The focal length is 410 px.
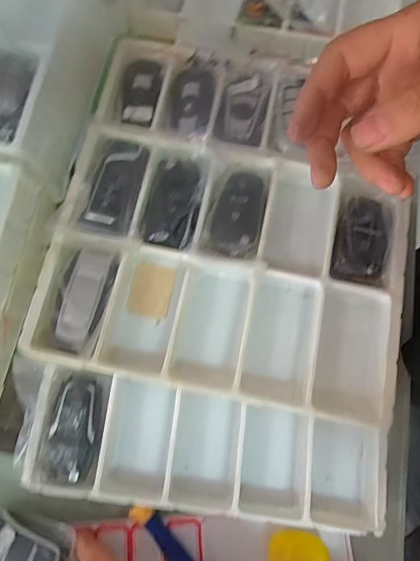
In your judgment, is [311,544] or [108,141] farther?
[108,141]

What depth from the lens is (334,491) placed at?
27.9 centimetres

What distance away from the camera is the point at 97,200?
289mm

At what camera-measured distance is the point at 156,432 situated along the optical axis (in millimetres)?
299

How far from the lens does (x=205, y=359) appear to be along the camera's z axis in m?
0.280

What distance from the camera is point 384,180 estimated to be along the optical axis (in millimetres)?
197

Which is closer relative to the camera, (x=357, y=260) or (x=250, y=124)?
(x=357, y=260)

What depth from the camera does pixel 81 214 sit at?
0.286 metres

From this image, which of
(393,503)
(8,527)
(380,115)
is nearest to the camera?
(380,115)

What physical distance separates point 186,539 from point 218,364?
12.1cm

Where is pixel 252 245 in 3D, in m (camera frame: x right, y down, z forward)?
(0.030, -0.024, 0.282)

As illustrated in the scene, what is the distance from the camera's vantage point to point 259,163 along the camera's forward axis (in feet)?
1.003

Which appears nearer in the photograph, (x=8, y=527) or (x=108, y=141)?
(x=8, y=527)

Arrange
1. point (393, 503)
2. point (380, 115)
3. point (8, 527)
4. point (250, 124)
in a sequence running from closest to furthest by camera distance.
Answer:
point (380, 115), point (8, 527), point (393, 503), point (250, 124)

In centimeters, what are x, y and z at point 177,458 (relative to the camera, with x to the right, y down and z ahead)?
(-2.3, 12.7, 28.9)

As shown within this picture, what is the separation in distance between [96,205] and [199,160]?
0.269ft

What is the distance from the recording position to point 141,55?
358mm

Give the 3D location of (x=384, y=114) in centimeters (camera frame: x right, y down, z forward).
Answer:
(7.3, -6.9, 17.1)

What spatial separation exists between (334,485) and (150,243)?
0.212 m

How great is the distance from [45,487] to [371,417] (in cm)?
22.0

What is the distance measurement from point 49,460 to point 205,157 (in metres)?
0.237

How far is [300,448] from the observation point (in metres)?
0.291

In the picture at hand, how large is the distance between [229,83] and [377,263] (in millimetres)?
195
